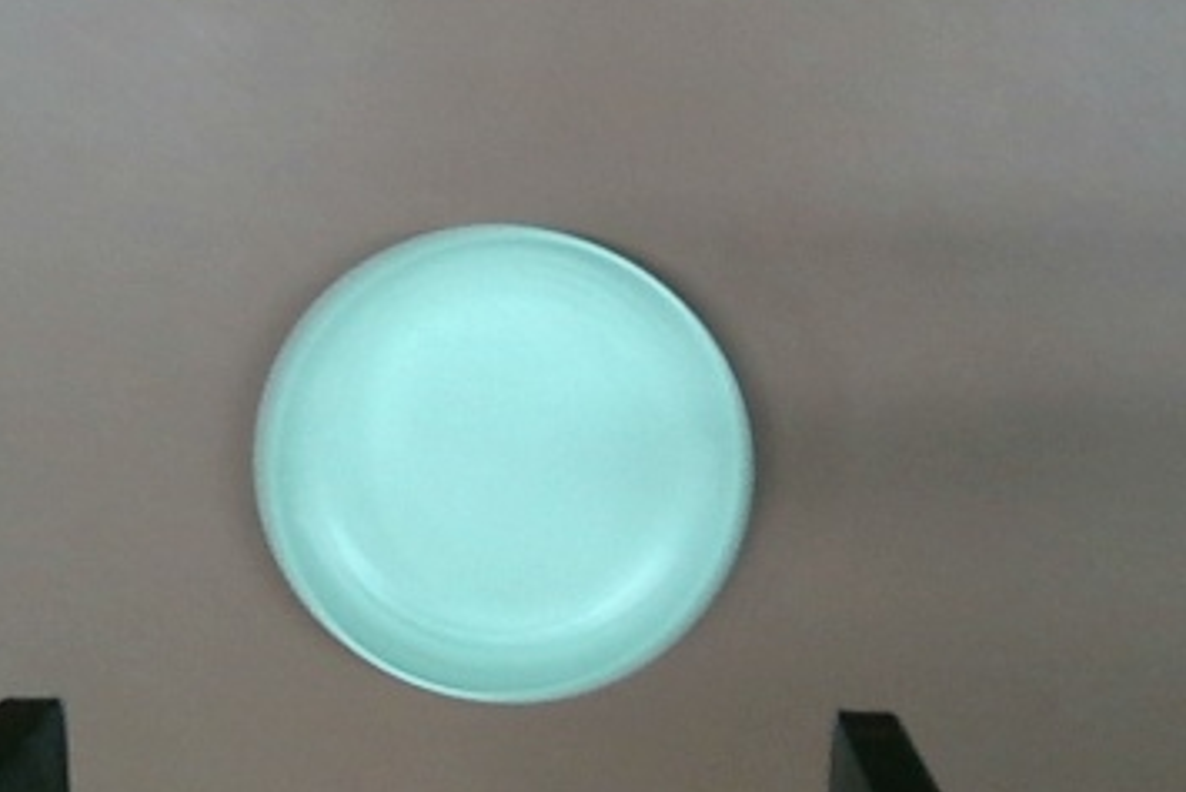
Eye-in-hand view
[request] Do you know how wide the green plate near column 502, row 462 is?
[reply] Close to 20 centimetres.
